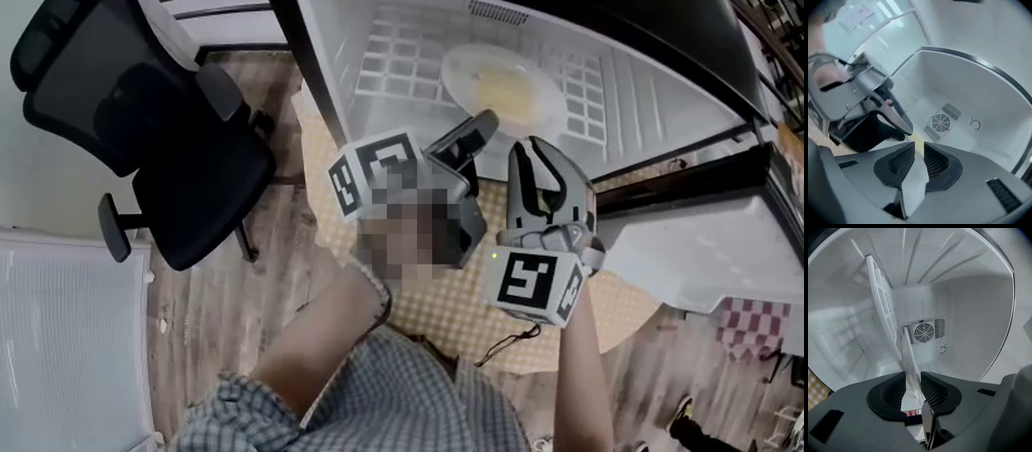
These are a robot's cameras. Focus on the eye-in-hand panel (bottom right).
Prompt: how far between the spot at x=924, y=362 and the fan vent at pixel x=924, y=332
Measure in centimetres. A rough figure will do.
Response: 17 cm or so.

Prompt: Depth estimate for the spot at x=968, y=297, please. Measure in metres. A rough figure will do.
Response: The spot at x=968, y=297 sits about 0.16 m away.

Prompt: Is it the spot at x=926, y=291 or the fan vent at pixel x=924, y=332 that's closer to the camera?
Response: It's the spot at x=926, y=291.

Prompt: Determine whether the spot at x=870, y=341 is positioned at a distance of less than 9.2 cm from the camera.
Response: nope

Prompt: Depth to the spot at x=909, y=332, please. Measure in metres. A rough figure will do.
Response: Estimated at 0.25 m.

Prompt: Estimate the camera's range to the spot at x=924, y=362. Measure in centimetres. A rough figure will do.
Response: Looks like 35 cm.

